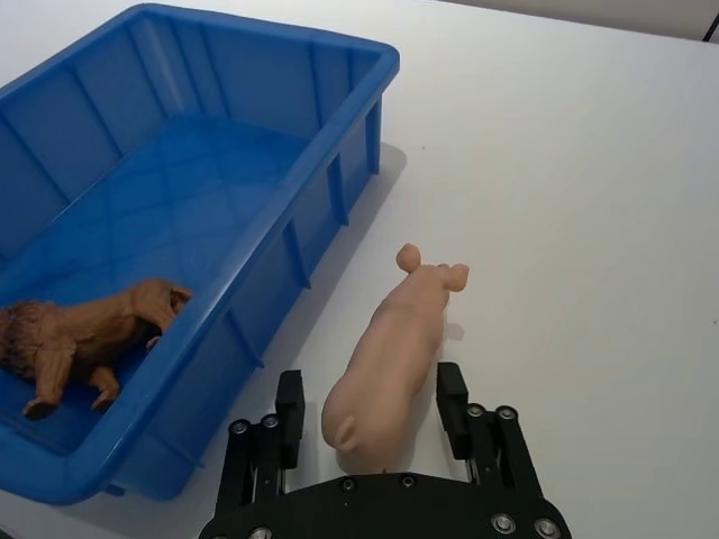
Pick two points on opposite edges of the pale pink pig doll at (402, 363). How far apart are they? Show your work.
Real size ≈ 2.7 cm
Edges: (356, 346), (427, 373)
Apparent size = sqrt((427 - 356)^2 + (373 - 346)^2) = 76 px
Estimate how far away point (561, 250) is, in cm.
24.0
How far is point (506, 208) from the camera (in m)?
0.260
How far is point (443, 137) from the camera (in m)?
0.301
